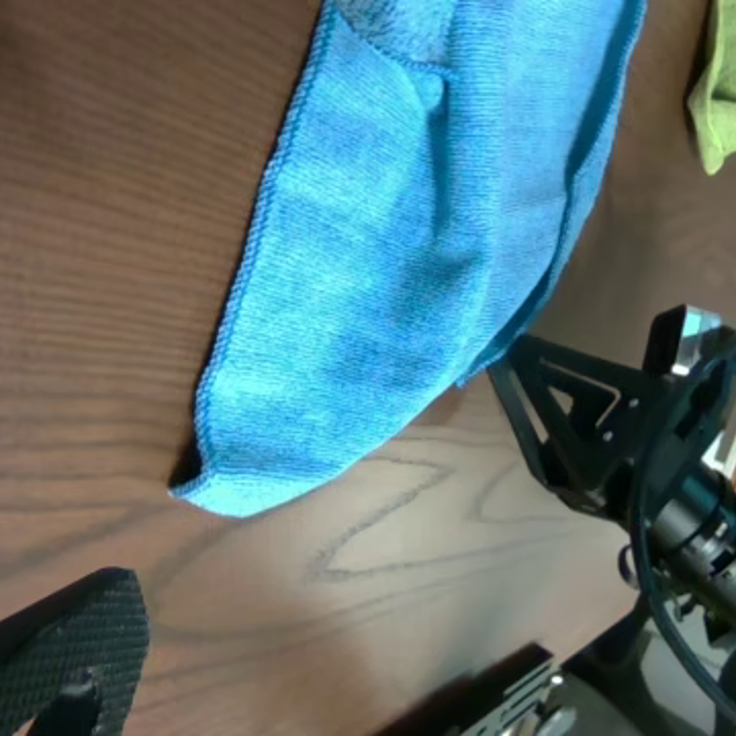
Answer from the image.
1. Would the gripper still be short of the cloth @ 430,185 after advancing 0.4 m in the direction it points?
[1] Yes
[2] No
[2] No
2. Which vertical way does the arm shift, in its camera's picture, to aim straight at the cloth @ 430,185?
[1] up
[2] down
[1] up
